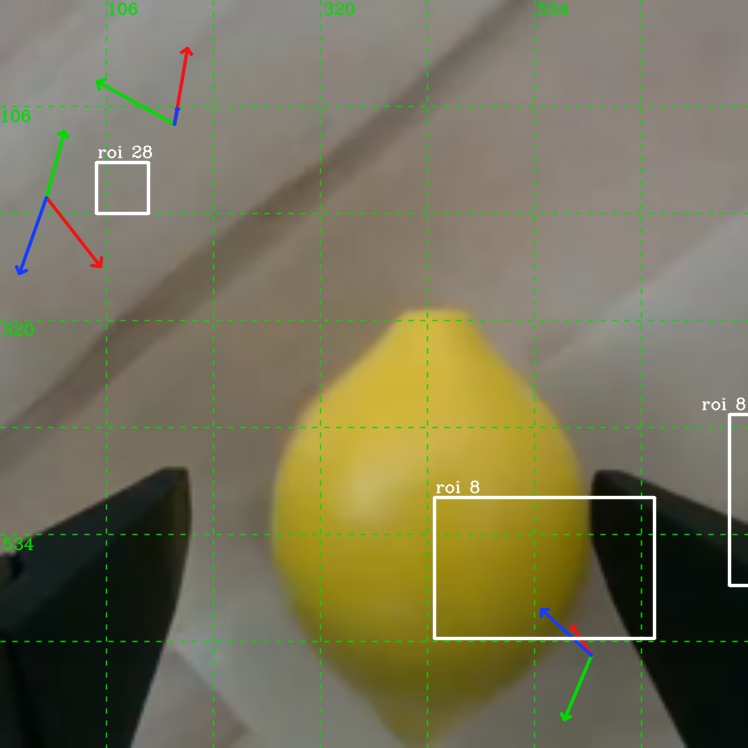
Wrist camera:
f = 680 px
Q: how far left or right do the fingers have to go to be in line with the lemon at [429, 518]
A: right by 3 millimetres
